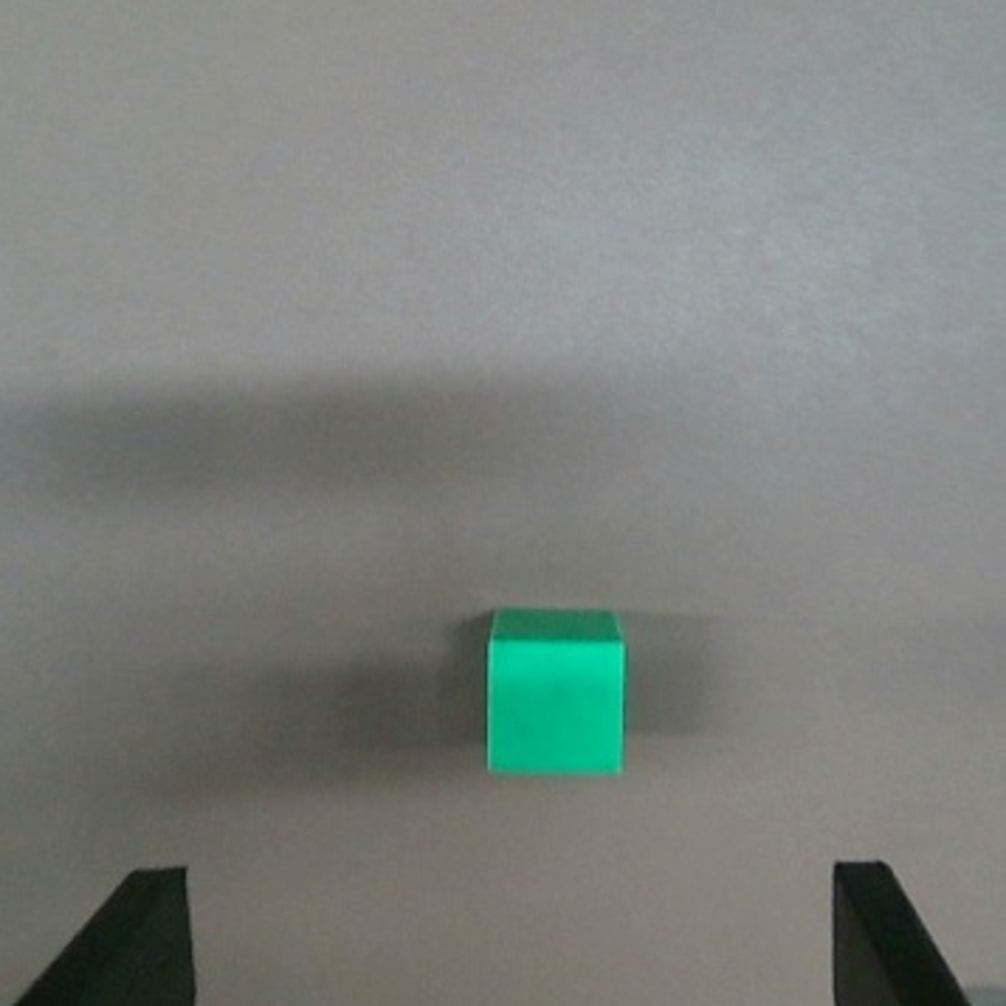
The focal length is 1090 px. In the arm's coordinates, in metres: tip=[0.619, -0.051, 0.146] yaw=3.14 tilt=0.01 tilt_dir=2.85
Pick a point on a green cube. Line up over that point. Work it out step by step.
Green cube: at (556, 657)
Going straight down, the gripper lands at: (535, 661)
Error right in the picture ≈ 0.006 m
Error up in the picture ≈ 0.001 m
Picture right, in the arm's axes = (cos(yaw), sin(yaw)) = (cos(3.14), sin(3.14)) = (-1.000, 0.002)
Picture up, in the arm's axes = (-sin(yaw), cos(yaw)) = (-0.002, -1.000)
Move = error right * picture right + error up * picture up = 0.006 * (-1.000, 0.002) + 0.001 * (-0.002, -1.000) = (-0.006, -0.001) m
New position = tip + move = (0.619, -0.051) + (-0.006, -0.001) = (0.613, -0.052) m
Distance to move = sqrt((-0.006)^2 + (-0.001)^2) = 0.006 m
Lined up already (within 0.02 m)? 0.006 < 0.02, so yes
